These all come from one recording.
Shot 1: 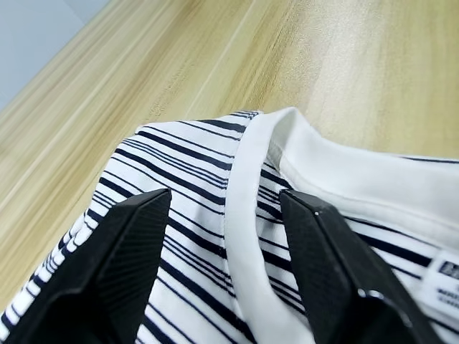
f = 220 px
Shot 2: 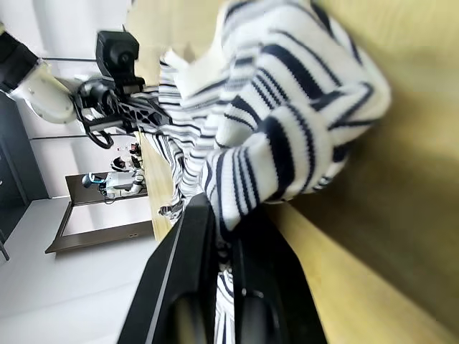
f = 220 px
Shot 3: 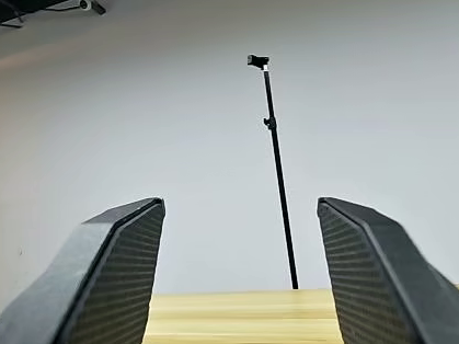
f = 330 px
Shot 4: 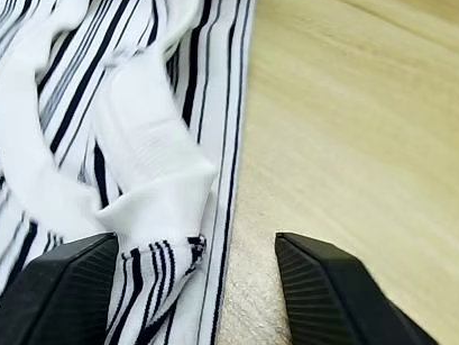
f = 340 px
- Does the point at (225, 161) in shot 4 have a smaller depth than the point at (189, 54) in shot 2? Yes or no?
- Yes.
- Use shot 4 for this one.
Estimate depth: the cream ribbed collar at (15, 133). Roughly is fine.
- 12 cm.
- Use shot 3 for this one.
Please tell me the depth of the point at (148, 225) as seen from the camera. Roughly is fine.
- 9 cm.
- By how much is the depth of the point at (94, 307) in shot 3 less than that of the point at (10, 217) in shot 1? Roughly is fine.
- 17 cm.
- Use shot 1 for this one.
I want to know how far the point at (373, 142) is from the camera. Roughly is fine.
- 12 cm.
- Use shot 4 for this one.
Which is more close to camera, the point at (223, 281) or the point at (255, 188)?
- The point at (223, 281).
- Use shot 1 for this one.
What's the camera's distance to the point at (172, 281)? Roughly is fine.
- 11 cm.
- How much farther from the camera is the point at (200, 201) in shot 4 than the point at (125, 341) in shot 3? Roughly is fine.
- 2 cm.
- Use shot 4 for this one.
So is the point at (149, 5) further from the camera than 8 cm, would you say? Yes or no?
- Yes.
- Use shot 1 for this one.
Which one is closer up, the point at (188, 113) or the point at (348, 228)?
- The point at (348, 228).
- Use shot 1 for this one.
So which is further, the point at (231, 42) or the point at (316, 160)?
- The point at (231, 42).
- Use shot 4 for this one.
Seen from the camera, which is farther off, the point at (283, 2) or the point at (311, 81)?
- The point at (283, 2).
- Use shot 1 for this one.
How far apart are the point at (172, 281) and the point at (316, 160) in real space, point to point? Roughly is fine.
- 10 cm.
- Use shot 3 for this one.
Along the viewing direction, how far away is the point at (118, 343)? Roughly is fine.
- 7 cm.
